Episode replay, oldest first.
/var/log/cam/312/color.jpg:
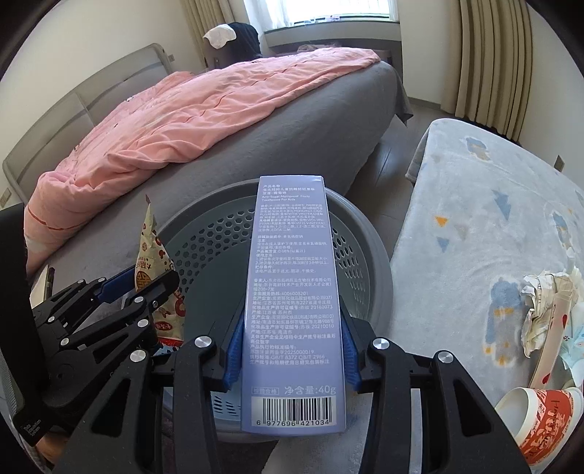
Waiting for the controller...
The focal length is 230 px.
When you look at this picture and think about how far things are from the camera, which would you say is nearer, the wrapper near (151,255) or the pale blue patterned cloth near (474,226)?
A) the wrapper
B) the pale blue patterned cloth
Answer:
A
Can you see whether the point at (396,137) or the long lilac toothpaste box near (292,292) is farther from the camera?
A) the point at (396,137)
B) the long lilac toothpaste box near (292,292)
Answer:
A
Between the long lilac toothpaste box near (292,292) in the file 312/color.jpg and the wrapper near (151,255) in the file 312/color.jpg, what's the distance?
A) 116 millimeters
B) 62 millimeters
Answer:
A
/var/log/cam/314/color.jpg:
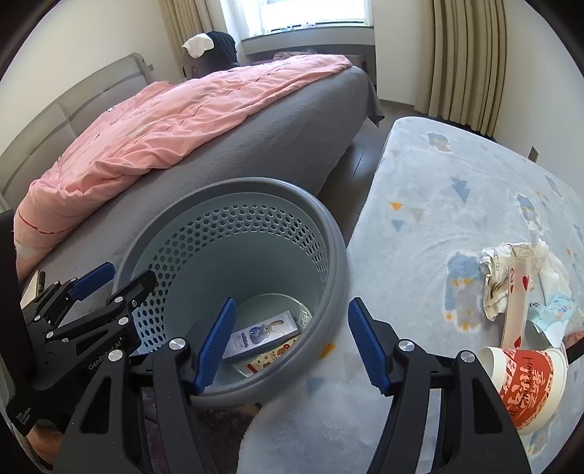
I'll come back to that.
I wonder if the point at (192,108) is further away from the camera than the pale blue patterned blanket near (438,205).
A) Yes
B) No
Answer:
A
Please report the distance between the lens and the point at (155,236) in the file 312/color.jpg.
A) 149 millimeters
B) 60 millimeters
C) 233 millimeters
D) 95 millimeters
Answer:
A
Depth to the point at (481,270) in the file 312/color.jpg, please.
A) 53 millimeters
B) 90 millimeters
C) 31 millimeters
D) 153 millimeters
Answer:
D
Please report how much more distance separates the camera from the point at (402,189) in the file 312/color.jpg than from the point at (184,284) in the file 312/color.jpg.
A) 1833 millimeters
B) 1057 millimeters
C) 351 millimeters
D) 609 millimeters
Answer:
D
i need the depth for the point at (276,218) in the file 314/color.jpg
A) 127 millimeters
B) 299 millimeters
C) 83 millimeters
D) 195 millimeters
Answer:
B
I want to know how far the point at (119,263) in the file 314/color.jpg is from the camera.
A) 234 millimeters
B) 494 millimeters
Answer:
A
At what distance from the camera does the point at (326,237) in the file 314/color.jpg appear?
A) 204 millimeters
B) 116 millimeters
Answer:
A
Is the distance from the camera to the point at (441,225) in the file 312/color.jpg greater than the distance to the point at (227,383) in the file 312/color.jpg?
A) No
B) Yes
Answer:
B
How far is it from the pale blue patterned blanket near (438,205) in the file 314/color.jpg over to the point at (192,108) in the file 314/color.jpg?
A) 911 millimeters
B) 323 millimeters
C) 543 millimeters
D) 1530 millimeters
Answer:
C
